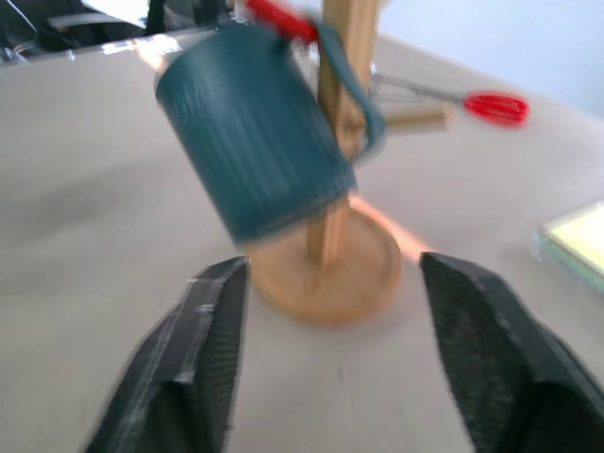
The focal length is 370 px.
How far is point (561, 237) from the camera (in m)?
0.31
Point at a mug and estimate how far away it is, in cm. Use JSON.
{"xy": [236, 98], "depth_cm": 16.4}
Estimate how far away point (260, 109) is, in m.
0.17
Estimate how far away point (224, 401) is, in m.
0.07
